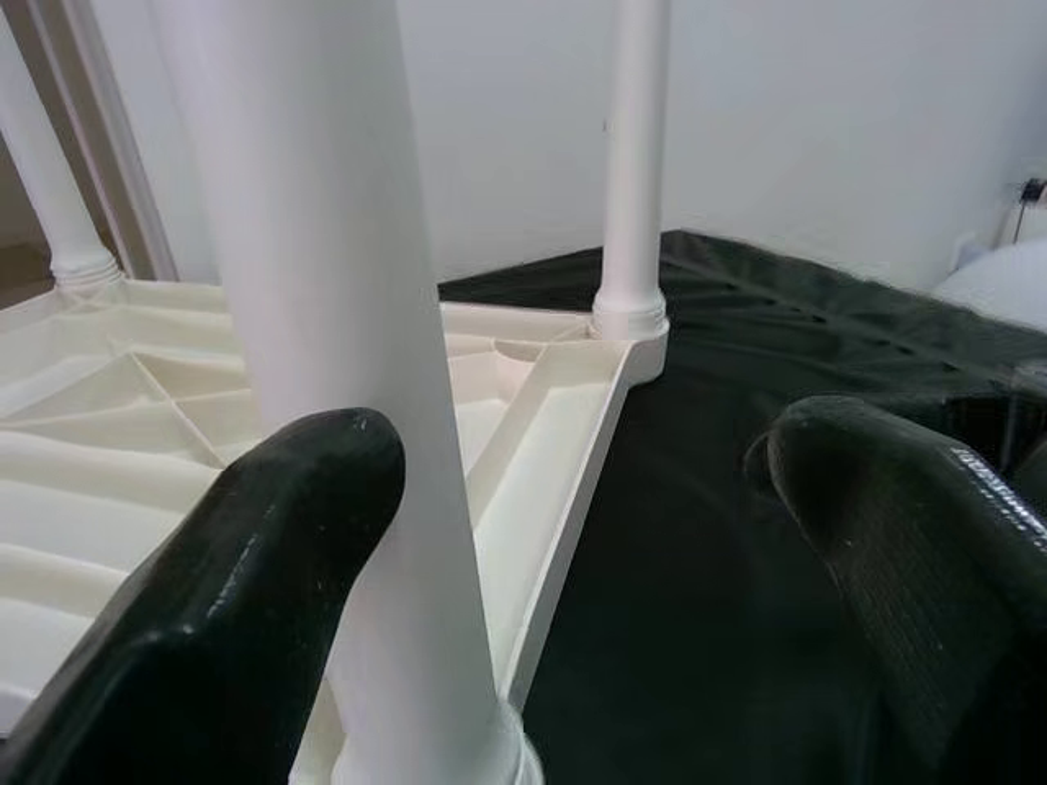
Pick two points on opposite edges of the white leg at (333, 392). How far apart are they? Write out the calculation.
Real size ≈ 3.0 cm
Edges: (261, 406), (446, 372)
Size in pixels = √((446 − 261)² + (406 − 372)²) = 188 px
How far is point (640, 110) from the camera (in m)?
0.364
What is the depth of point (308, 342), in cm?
10.2
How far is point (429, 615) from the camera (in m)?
0.119
